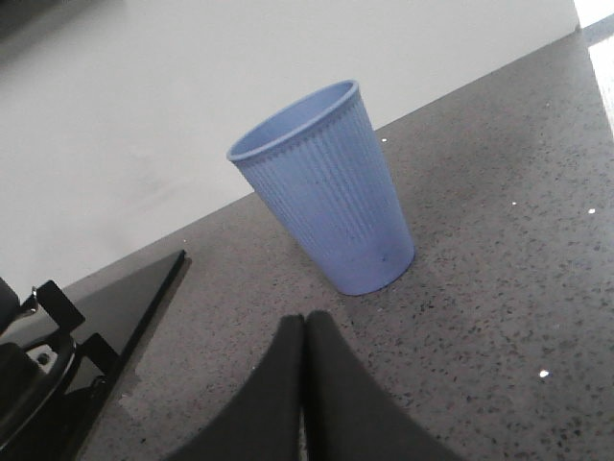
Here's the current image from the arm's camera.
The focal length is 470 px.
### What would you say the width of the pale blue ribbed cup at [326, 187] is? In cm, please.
6.5 cm

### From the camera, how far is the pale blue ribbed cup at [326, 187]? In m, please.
0.235 m

